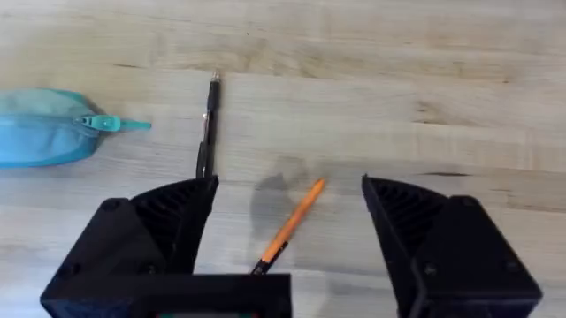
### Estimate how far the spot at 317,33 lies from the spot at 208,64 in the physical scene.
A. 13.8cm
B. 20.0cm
A

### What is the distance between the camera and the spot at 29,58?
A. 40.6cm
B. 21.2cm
A

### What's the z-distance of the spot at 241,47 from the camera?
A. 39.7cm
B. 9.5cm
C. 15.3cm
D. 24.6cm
A

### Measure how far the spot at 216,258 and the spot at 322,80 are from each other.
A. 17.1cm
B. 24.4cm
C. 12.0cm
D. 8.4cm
B

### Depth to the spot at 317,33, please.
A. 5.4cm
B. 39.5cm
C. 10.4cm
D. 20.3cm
B

